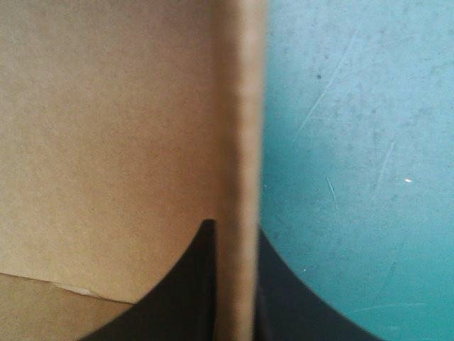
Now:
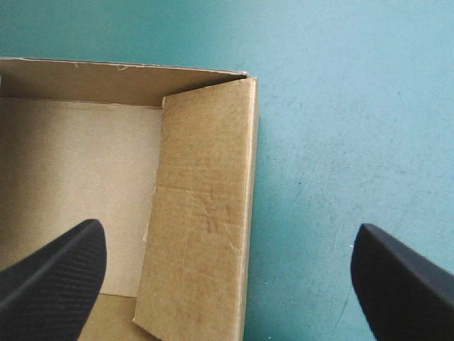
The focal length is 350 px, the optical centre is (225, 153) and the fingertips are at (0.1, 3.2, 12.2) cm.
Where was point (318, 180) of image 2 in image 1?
[354, 67]
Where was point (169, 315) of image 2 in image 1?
out of view
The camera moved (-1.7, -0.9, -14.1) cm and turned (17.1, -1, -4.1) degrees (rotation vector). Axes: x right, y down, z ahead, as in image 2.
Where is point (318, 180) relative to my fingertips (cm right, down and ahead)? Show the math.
In image 1: (354, 67)
Lens distortion: small
With the camera's turn undone = (354, 67) rotated by (-17.1, 1, 4.1) degrees = (360, 182)
Parallax in x = 360 - 318 = 42 px
Pixels from centre = 360 - 225 = 135 px
Depth = (focal length · move right - pixels from centre · move ahead) / parallax = (350 · (-1.7) - 135 · (-14.1)) / 42 = (-595 - (-1903.5)) / 42 = 1308.5 / 42 = 31.2 cm
Right of the camera = (x - centre x) · depth / focal length = (318 - 225) · 31.2 / 350 = 8.3 cm
Down from the camera = (y - centre y) · depth / focal length = (180 - 153) · 31.2 / 350 = 2.4 cm
From the fingertips = (right, down, depth) - fingertips = (8.3, 2.4, 31.2) - (0.1, 3.2, 12.2) = (8.2, -0.8, 19.0) cm
Between the fingers? no
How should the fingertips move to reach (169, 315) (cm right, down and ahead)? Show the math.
In image 1: out of view, so can't triangulate
Depth ≈ 23.5 cm
Right of the camera = (x - centre x) · depth / focal length = (169 - 225) · 23.5 / 350 = -3.8 cm
Down from the camera = (y - centre y) · depth / focal length = (315 - 153) · 23.5 / 350 = 10.9 cm
From the fingertips = (right, down, depth) - fingertips = (-3.8, 10.9, 23.5) - (0.1, 3.2, 12.2) = (-3.9, 7.7, 11.3) cm
Between the fingers? no
